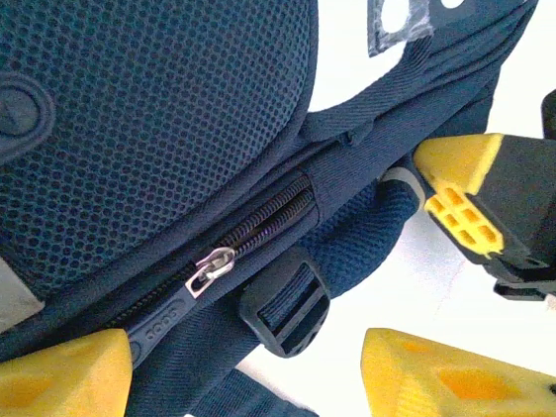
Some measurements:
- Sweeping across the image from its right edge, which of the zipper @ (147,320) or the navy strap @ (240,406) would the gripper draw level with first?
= the navy strap
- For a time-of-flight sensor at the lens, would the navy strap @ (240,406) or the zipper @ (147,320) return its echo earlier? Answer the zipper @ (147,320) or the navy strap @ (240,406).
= the zipper
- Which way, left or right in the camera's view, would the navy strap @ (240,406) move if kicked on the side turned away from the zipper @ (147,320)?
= left
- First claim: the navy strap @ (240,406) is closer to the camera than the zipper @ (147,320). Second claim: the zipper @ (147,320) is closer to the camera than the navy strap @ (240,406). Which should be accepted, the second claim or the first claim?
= the second claim
